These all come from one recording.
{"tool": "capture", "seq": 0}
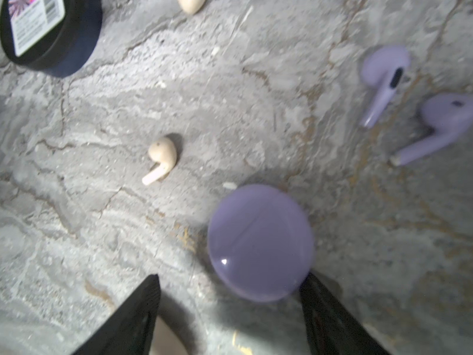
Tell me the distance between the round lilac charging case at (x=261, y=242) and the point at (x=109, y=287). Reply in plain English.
From the round lilac charging case at (x=261, y=242) to the point at (x=109, y=287) it is 4.6 inches.
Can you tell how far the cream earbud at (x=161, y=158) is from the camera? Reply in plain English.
The estimated depth of the cream earbud at (x=161, y=158) from the camera is 4.5 inches.
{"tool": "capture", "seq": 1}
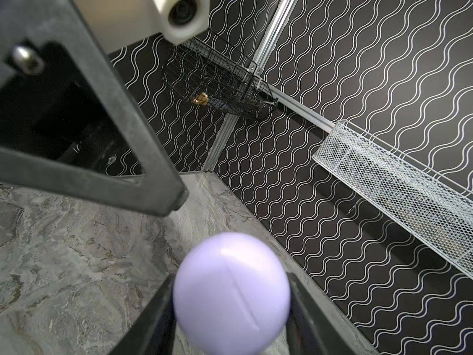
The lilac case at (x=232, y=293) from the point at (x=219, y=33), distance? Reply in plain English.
As the crow flies, the lilac case at (x=232, y=293) to the point at (x=219, y=33) is 26.2 inches.
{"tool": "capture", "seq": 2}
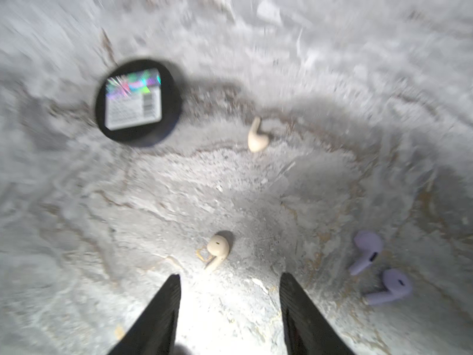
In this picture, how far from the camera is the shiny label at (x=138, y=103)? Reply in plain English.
The z-distance from the camera to the shiny label at (x=138, y=103) is 7.1 inches.
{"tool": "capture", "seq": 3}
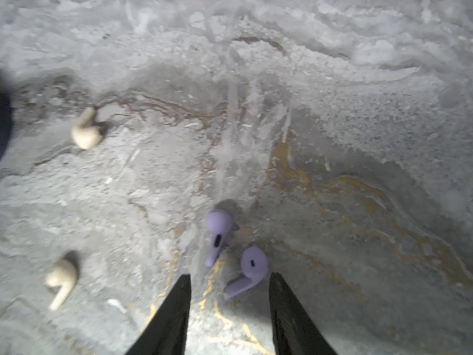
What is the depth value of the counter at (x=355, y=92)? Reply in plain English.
The depth at the counter at (x=355, y=92) is 5.0 inches.
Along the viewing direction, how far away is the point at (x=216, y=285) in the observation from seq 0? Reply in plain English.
The point at (x=216, y=285) in the observation from seq 0 is at a depth of 4.5 inches.
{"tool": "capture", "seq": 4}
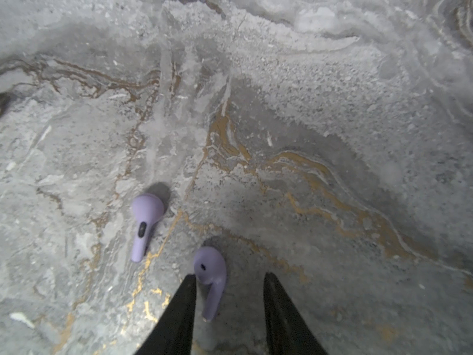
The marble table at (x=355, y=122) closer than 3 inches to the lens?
No
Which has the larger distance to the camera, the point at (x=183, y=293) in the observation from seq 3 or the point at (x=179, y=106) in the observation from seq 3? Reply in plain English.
As for the point at (x=183, y=293) in the observation from seq 3 and the point at (x=179, y=106) in the observation from seq 3, the farther away is the point at (x=179, y=106) in the observation from seq 3.
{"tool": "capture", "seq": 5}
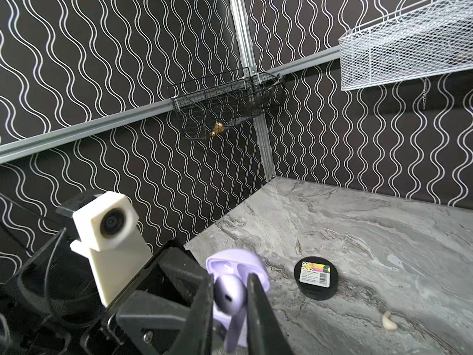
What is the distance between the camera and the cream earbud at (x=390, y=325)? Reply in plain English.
Relative to the camera, the cream earbud at (x=390, y=325) sits at a depth of 12.4 inches.
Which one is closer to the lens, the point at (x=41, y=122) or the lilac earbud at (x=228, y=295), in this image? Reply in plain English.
Of the lilac earbud at (x=228, y=295) and the point at (x=41, y=122), the one nearer the lens is the lilac earbud at (x=228, y=295).
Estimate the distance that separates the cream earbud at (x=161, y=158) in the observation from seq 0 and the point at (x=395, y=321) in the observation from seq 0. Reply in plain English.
Going straight from the cream earbud at (x=161, y=158) in the observation from seq 0 to the point at (x=395, y=321) in the observation from seq 0 covers 5.4 inches.
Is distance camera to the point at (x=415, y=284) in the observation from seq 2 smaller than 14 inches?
Yes
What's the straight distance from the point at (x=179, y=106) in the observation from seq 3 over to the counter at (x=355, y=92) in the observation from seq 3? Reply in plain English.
The real-world distance between the point at (x=179, y=106) in the observation from seq 3 and the counter at (x=355, y=92) in the observation from seq 3 is approximately 4.7 inches.
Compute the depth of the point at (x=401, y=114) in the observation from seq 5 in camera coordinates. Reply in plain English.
The distance from the camera to the point at (x=401, y=114) in the observation from seq 5 is 20.7 inches.
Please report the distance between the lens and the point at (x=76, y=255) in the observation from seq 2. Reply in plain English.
Seen from the camera, the point at (x=76, y=255) in the observation from seq 2 lies at a depth of 7.3 inches.
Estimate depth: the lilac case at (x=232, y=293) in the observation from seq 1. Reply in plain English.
The lilac case at (x=232, y=293) in the observation from seq 1 appears at a camera distance of 2.9 inches.
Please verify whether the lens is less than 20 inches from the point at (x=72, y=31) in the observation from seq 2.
Yes
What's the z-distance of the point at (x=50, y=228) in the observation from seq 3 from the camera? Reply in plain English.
The distance from the camera to the point at (x=50, y=228) in the observation from seq 3 comes out to 5.7 inches.
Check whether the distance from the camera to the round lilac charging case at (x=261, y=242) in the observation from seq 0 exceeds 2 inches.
Yes
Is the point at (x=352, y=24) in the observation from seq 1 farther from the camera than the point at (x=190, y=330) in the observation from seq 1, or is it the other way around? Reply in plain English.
Given the point at (x=352, y=24) in the observation from seq 1 and the point at (x=190, y=330) in the observation from seq 1, the farther one from the lens is the point at (x=352, y=24) in the observation from seq 1.
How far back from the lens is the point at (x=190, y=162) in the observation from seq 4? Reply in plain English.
Along the camera's viewing axis, the point at (x=190, y=162) in the observation from seq 4 is 4.4 inches out.
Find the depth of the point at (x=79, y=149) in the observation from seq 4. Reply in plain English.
The point at (x=79, y=149) in the observation from seq 4 is at a depth of 4.4 inches.
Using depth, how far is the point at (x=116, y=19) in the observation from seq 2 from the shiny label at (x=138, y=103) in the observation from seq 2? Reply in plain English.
Measured in 3D, the distance from the point at (x=116, y=19) in the observation from seq 2 to the shiny label at (x=138, y=103) in the observation from seq 2 is 5.3 inches.
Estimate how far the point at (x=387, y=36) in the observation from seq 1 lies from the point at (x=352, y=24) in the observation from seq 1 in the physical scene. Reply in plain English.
The direct distance between the point at (x=352, y=24) in the observation from seq 1 and the point at (x=387, y=36) in the observation from seq 1 works out to 4.0 inches.
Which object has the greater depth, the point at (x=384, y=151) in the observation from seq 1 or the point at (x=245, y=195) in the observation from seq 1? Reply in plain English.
Comparing the point at (x=384, y=151) in the observation from seq 1 with the point at (x=245, y=195) in the observation from seq 1, the object at greater depth is the point at (x=245, y=195) in the observation from seq 1.
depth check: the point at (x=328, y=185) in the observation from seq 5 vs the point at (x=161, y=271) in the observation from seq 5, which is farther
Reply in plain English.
Measured from the camera, the farther of the point at (x=328, y=185) in the observation from seq 5 and the point at (x=161, y=271) in the observation from seq 5 is the point at (x=328, y=185) in the observation from seq 5.
